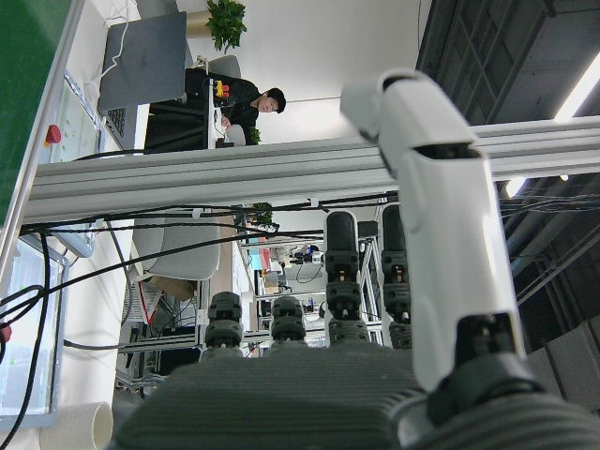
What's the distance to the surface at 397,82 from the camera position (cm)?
16.2 cm
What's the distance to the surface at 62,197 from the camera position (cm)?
47.4 cm
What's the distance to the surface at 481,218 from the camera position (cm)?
10.1 cm
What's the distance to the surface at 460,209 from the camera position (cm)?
10.2 cm
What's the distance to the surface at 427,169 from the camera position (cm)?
10.9 cm
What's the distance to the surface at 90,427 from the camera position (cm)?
75.6 cm
